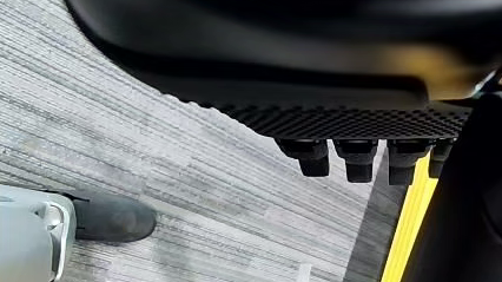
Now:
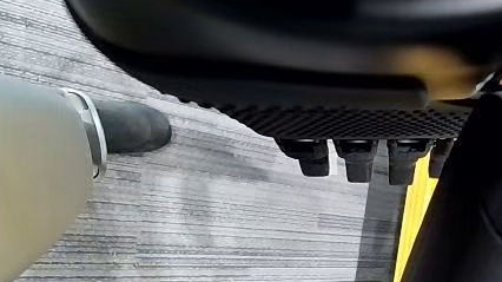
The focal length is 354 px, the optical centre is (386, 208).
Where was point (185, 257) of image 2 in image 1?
out of view
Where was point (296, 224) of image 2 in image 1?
out of view
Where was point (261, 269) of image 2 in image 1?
out of view
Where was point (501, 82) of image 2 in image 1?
on the gripper
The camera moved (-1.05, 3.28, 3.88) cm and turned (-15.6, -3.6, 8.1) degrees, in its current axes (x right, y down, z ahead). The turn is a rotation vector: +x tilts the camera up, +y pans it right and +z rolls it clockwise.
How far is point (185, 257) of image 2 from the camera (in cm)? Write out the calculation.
Match in image 1: out of view, so can't triangulate
Depth ≈ 52.6 cm
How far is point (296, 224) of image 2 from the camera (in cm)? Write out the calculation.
Match in image 1: out of view, so can't triangulate
Depth ≈ 61.4 cm
